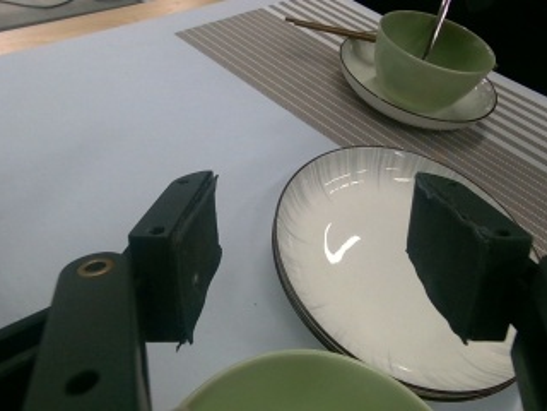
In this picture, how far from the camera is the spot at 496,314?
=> About 0.078 m.
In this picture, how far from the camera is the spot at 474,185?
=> About 0.279 m.
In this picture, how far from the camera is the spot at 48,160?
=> About 0.288 m.
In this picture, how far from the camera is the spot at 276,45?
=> About 0.455 m.
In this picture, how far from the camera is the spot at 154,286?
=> About 0.079 m.
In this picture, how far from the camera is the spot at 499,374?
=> About 0.196 m.
